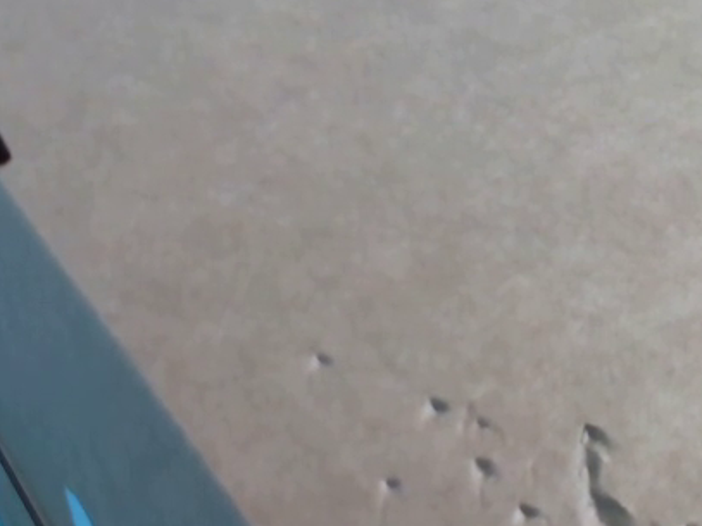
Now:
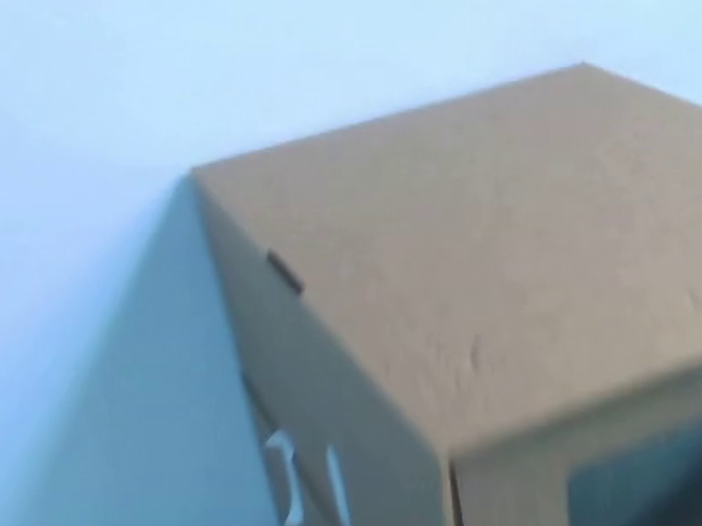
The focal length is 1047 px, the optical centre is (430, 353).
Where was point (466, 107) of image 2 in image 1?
out of view
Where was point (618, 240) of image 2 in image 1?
out of view
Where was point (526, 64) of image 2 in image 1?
out of view
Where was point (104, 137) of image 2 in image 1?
out of view
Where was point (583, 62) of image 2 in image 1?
out of view
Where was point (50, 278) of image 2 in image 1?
out of view
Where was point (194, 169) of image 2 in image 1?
out of view
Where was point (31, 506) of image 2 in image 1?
out of view
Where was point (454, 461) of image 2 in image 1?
out of view
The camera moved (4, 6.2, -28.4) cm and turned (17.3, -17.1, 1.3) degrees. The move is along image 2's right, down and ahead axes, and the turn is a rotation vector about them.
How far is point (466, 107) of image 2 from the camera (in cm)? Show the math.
Same point in image 1: out of view, so can't triangulate
Depth by eye: about 67.6 cm
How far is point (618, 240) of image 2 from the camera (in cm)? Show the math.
Same point in image 1: out of view, so can't triangulate
Depth by eye: about 49.1 cm
